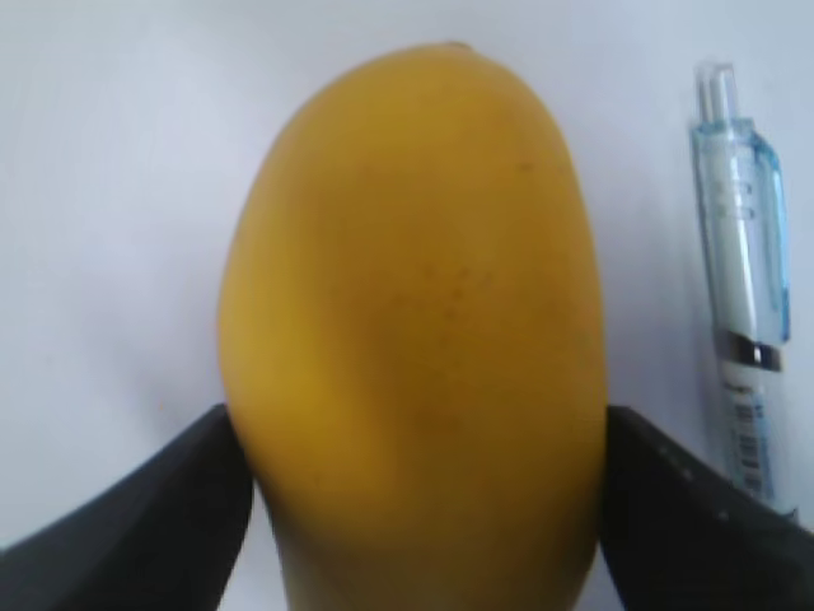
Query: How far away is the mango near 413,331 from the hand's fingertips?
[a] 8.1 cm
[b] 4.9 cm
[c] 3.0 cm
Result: b
